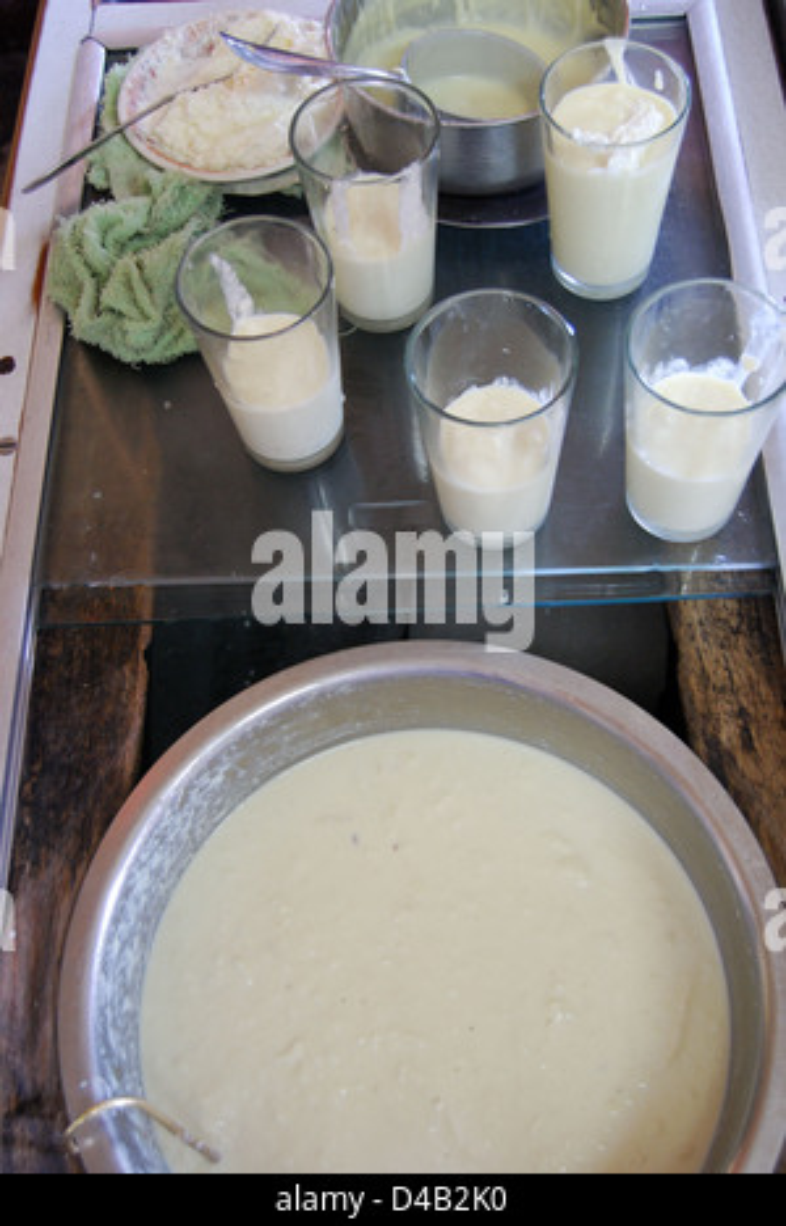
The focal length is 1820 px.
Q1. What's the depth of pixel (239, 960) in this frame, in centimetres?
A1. around 87.9 centimetres

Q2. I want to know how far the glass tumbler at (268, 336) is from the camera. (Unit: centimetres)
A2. around 88.6 centimetres

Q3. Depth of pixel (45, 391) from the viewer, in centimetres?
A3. around 99.6 centimetres

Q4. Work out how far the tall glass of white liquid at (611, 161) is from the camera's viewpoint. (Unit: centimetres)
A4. around 92.9 centimetres

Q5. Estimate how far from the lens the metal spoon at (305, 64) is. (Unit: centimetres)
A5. around 99.9 centimetres

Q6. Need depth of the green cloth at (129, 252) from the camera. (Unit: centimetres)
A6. around 100.9 centimetres

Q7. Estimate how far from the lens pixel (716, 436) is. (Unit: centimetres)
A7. around 87.7 centimetres

